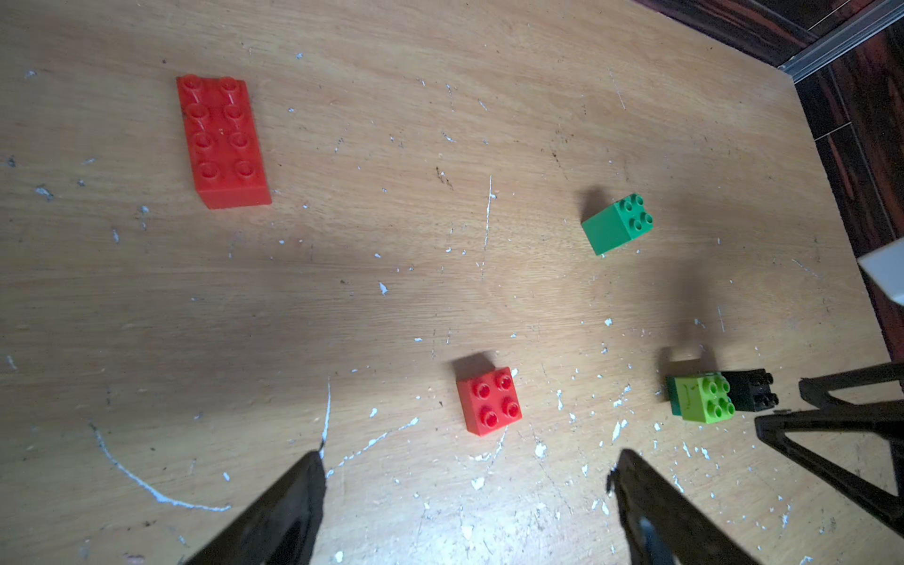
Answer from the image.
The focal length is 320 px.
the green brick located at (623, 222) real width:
3.1 centimetres.
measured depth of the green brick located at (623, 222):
25.6 centimetres.
